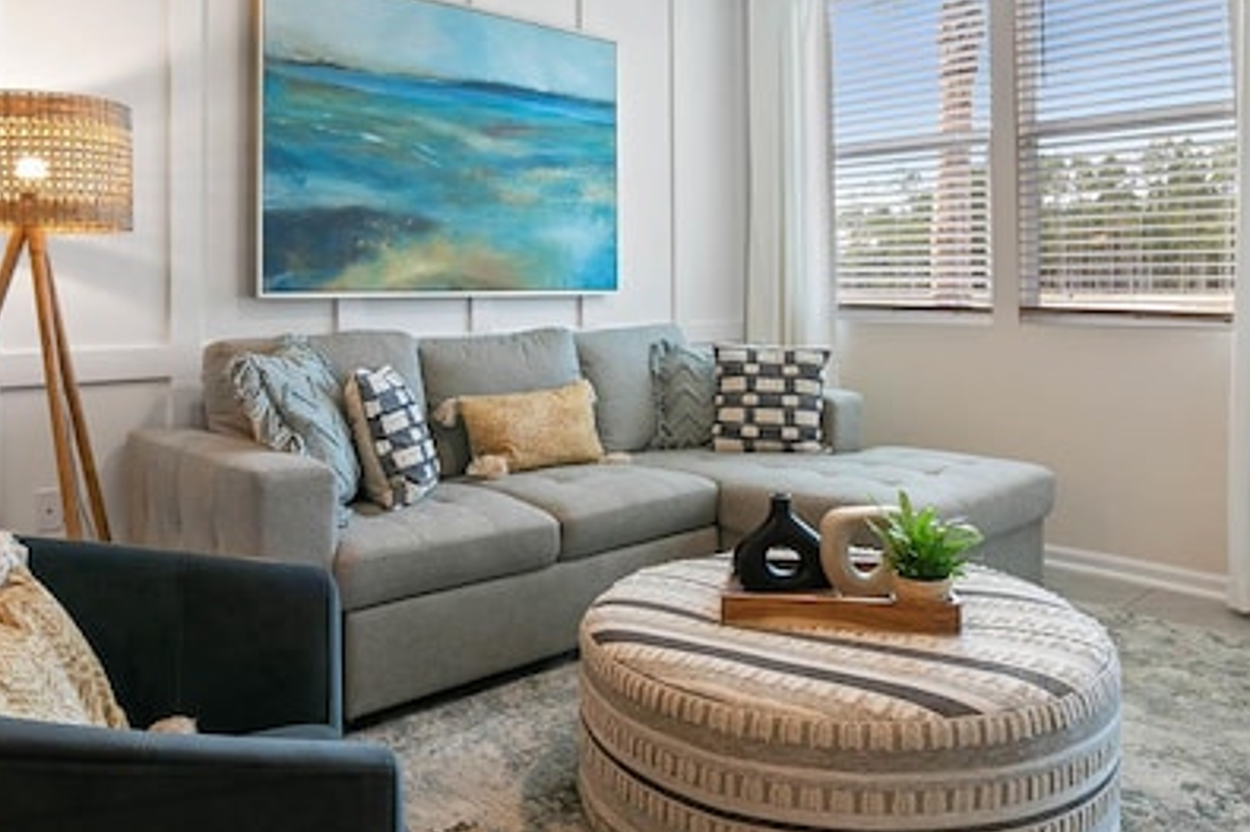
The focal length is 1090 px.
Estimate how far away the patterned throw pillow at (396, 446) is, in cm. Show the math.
Edge pixels: (376, 366), (409, 506)
Actual size ≈ 39.9 cm
Size in the image = √((409 − 376)² + (506 − 366)²) = 144 px
Depth = focal length × actual size / size in the image = 1090 × 39.9 / 144 = 302.0 cm
